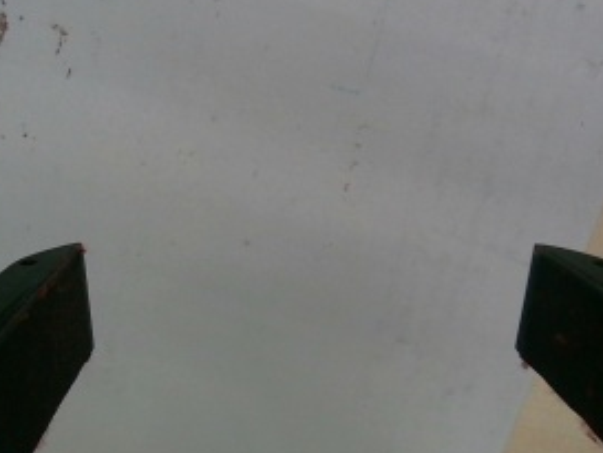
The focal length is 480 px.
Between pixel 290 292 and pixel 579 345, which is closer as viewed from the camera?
pixel 579 345

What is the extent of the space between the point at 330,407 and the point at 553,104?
200mm

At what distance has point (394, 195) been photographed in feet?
0.86

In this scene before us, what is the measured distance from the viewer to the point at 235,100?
25.7 cm

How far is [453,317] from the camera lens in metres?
0.27

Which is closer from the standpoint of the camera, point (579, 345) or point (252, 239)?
point (579, 345)

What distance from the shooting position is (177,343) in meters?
0.28

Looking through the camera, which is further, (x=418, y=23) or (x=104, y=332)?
(x=104, y=332)

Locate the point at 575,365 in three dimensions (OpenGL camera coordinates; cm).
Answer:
(4.6, -2.4, -8.5)

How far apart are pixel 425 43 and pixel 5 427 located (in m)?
0.24

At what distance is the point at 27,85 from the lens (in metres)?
0.26

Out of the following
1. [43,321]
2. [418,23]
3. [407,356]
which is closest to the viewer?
[43,321]

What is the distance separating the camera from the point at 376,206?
262 millimetres

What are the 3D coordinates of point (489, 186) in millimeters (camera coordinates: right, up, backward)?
(96, 20, -258)

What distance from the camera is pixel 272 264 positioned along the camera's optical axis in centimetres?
26.9

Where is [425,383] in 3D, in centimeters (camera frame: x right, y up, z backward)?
(6.9, -8.8, -27.5)

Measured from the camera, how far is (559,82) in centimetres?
25.0

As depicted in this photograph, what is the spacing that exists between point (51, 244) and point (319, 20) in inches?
7.71

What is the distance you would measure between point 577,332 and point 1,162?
29.2 cm

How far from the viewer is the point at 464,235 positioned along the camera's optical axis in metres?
0.26

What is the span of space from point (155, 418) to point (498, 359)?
20.2 centimetres

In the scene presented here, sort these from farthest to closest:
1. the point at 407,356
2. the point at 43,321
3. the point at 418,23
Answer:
1. the point at 407,356
2. the point at 418,23
3. the point at 43,321

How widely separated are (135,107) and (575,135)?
0.751 feet
